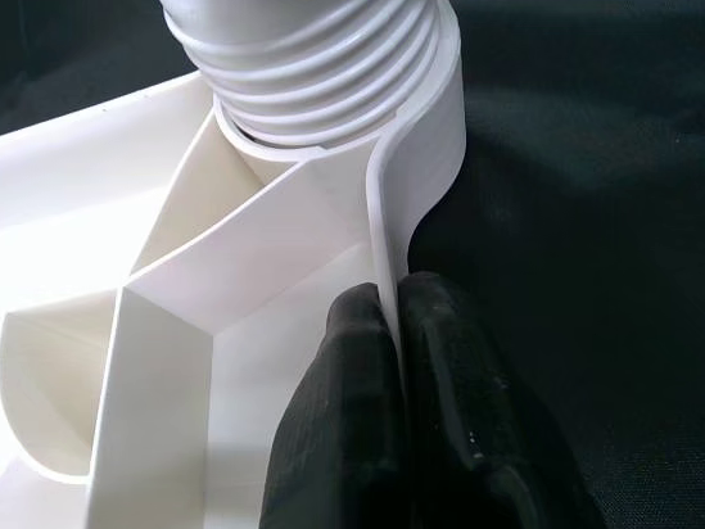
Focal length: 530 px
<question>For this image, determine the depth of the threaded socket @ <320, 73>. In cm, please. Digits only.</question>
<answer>9.4</answer>
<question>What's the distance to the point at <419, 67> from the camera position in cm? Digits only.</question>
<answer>10.1</answer>
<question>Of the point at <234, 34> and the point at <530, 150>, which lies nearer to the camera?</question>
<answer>point at <234, 34></answer>
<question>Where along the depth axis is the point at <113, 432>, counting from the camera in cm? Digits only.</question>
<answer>11.1</answer>
